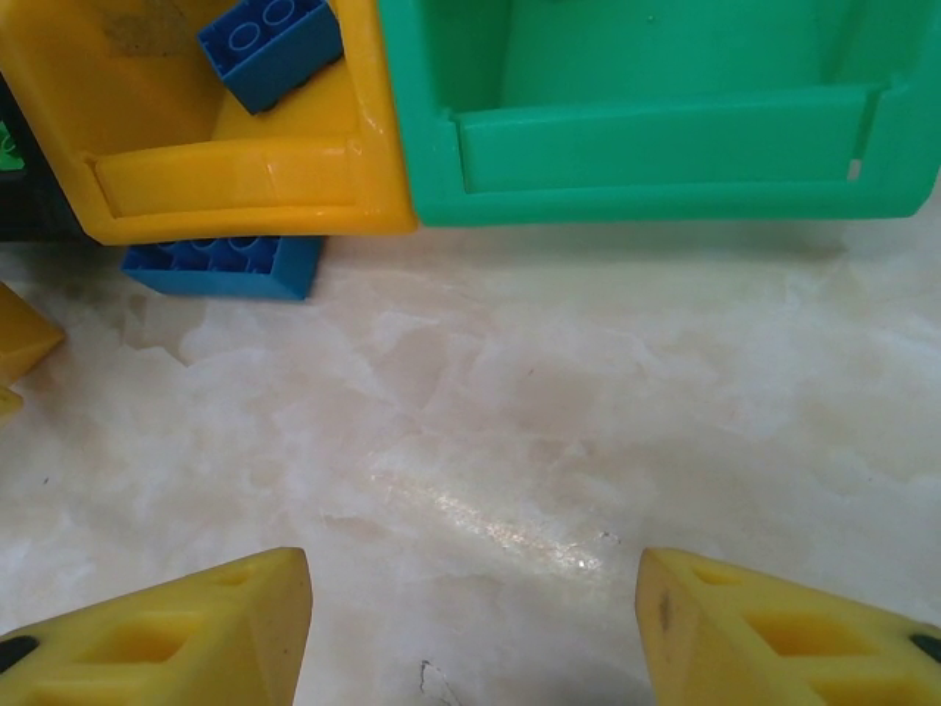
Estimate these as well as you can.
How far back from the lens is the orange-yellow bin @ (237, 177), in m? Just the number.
0.171
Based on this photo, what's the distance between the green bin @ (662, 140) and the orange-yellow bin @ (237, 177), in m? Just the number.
0.120
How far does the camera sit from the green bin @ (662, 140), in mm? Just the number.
134
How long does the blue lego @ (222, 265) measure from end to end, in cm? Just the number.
6.8
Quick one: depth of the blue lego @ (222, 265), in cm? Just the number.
19.4
